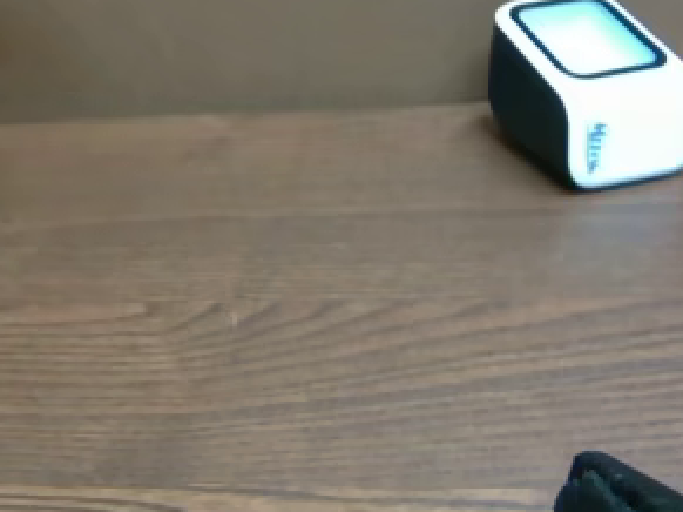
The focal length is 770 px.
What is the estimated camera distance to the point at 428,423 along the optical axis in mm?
338

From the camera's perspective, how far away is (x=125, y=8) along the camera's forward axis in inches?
22.65

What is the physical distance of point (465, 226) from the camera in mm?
471

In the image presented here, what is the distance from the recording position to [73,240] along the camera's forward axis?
0.451 meters

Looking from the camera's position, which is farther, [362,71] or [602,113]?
[362,71]

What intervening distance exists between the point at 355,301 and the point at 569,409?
113mm

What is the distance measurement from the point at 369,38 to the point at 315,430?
36.2cm

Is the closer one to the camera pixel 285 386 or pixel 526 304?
pixel 285 386

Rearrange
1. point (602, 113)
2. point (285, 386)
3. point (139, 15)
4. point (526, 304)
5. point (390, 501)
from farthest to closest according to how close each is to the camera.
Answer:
point (139, 15) > point (602, 113) > point (526, 304) > point (285, 386) > point (390, 501)

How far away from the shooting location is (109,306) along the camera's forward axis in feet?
1.304

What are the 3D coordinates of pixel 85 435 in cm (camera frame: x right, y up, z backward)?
(-11.1, -7.9, -32.2)

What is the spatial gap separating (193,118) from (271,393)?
32.2 cm

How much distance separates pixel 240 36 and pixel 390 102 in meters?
0.132

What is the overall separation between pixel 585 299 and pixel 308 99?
0.298 metres

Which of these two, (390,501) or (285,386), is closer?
(390,501)

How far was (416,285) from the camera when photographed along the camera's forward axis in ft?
1.378

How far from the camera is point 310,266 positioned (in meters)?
0.433

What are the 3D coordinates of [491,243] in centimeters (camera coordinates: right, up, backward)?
(8.2, 0.8, -45.7)

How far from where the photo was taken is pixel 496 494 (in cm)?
30.9

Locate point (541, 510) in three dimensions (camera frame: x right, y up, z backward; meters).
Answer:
(0.071, -0.093, -0.304)

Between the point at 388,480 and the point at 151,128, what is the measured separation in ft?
1.243

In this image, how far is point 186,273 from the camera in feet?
1.392

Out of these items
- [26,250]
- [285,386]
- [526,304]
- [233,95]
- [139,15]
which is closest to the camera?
[285,386]
